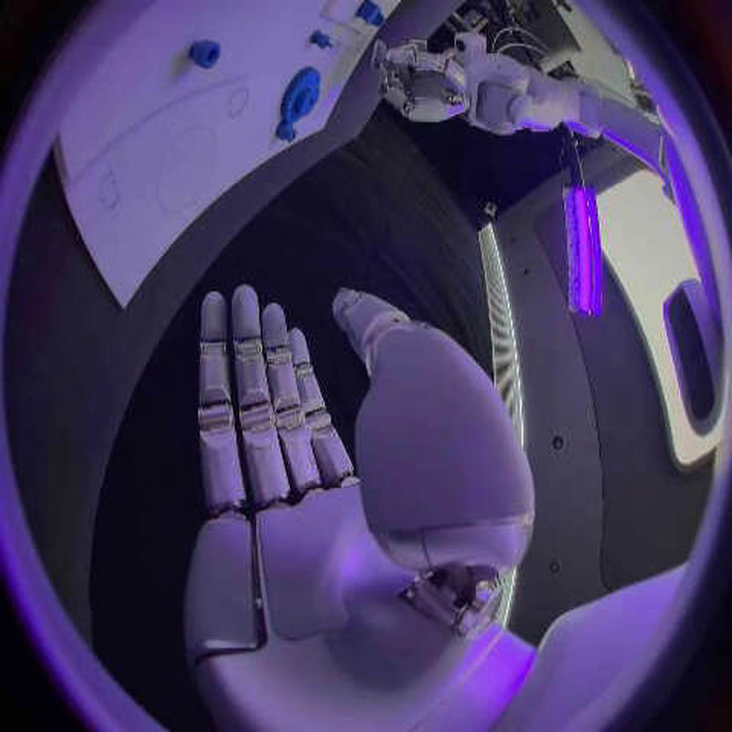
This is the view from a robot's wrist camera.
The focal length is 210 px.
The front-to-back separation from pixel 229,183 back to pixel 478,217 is 2.24 meters.
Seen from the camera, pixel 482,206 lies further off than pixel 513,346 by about 0.58 meters.
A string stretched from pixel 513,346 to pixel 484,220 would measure 1.73 meters.
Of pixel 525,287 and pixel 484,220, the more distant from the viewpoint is pixel 484,220.
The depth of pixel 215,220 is 0.19 meters.
